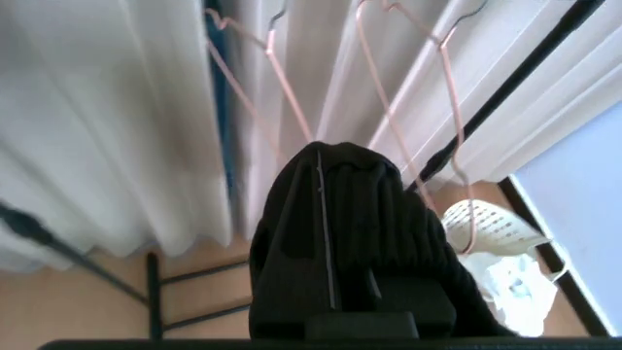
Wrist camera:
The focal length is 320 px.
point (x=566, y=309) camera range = 139.6 centimetres
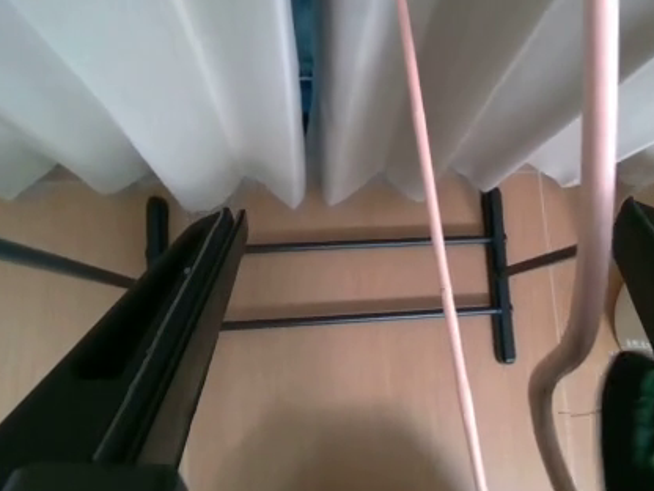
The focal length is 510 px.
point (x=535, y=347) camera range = 112.8 centimetres
